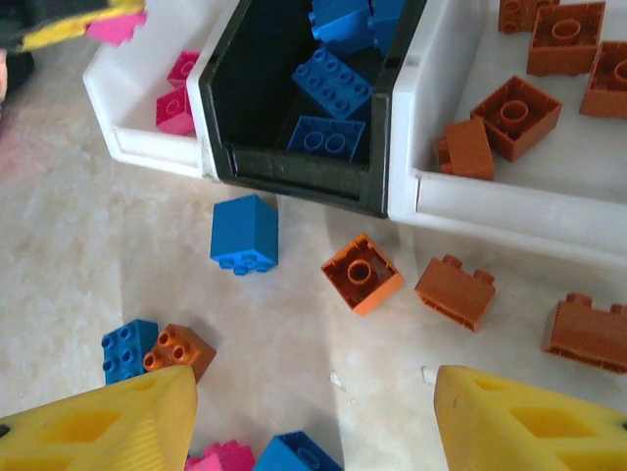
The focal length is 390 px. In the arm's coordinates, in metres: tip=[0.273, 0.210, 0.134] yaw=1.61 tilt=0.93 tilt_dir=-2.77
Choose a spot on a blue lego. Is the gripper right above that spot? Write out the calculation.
Blue lego: at (245, 231)
Spot straight below the gripper: (410, 397)
Gap right in the image ~ -0.083 m
Gap up in the image ~ 0.095 m
Image right, in the arm's axes = (cos(yaw), sin(yaw)) = (cos(1.61), sin(1.61)) = (-0.039, 0.999)
Image up, in the arm's axes = (-sin(yaw), cos(yaw)) = (-0.999, -0.039)
Move = gap right * image right + gap up * image up = -0.083 * (-0.039, 0.999) + 0.095 * (-0.999, -0.039) = (-0.092, -0.087) m
Goal = tip + move = (0.273, 0.210) + (-0.092, -0.087) = (0.181, 0.123) m
Distance to move = sqrt((-0.092)**2 + (-0.087)**2) = 0.127 m
Lined up (within 0.02 m)? 0.127 >= 0.02, so no
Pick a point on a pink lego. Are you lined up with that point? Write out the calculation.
Pink lego: at (116, 29)
Spot straight below the gripper: (410, 397)
Gap right in the image ~ -0.130 m
Gap up in the image ~ 0.200 m
Image right, in the arm's axes = (cos(yaw), sin(yaw)) = (cos(1.61), sin(1.61)) = (-0.039, 0.999)
Image up, in the arm's axes = (-sin(yaw), cos(yaw)) = (-0.999, -0.039)
Move = gap right * image right + gap up * image up = -0.130 * (-0.039, 0.999) + 0.200 * (-0.999, -0.039) = (-0.195, -0.138) m
Goal = tip + move = (0.273, 0.210) + (-0.195, -0.138) = (0.078, 0.072) m
Distance to move = sqrt((-0.195)**2 + (-0.138)**2) = 0.239 m
Lined up (within 0.02 m)? 0.239 >= 0.02, so no
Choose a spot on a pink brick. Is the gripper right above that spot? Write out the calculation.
Pink brick: at (174, 78)
Spot straight below the gripper: (410, 397)
Gap right in the image ~ -0.170 m
Gap up in the image ~ 0.259 m
Image right, in the arm's axes = (cos(yaw), sin(yaw)) = (cos(1.61), sin(1.61)) = (-0.039, 0.999)
Image up, in the arm's axes = (-sin(yaw), cos(yaw)) = (-0.999, -0.039)
Move = gap right * image right + gap up * image up = -0.170 * (-0.039, 0.999) + 0.259 * (-0.999, -0.039) = (-0.252, -0.180) m
Goal = tip + move = (0.273, 0.210) + (-0.252, -0.180) = (0.021, 0.030) m
Distance to move = sqrt((-0.252)**2 + (-0.180)**2) = 0.310 m
Lined up (within 0.02 m)? 0.310 >= 0.02, so no
